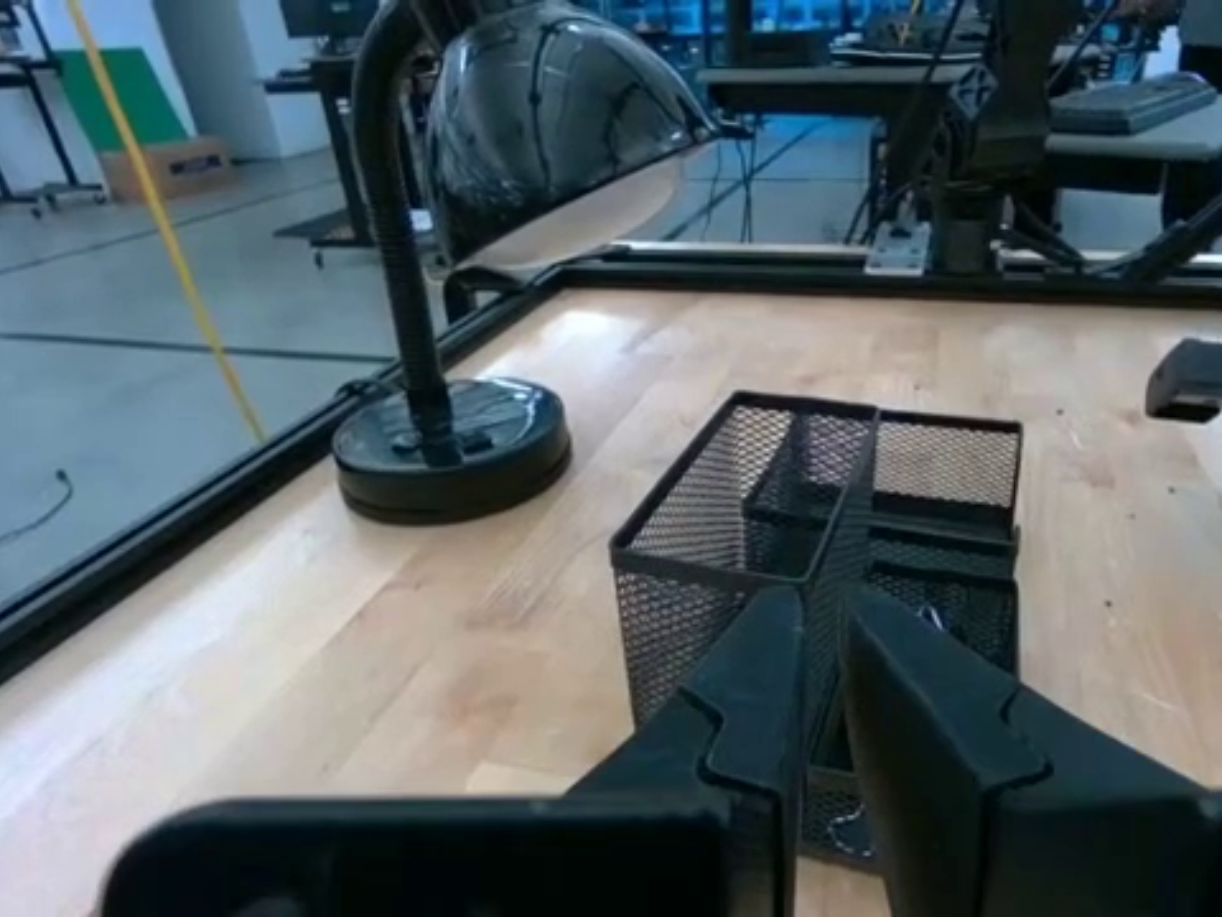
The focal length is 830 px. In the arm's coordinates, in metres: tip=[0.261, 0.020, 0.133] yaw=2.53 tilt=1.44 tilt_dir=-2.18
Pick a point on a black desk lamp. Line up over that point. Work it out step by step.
Black desk lamp: at (566, 118)
Where the gripper would land: below the picture
Error right in the picture ≈ -0.074 m
Error up in the picture ≈ 0.248 m
Picture right, in the arm's axes = (cos(yaw), sin(yaw)) = (cos(2.53), sin(2.53)) = (-0.819, 0.574)
Picture up, in the arm's axes = (-sin(yaw), cos(yaw)) = (-0.574, -0.819)
Move = error right × picture right + error up × picture up = -0.074 × (-0.819, 0.574) + 0.248 × (-0.574, -0.819) = (-0.082, -0.246) m
Goal = tip + move = (0.261, 0.020) + (-0.082, -0.246) = (0.179, -0.226) m
Distance to move = √((-0.082)² + (-0.246)²) = 0.259 m
Already lined up (within 0.02 m)? 0.259 ≥ 0.02, so no
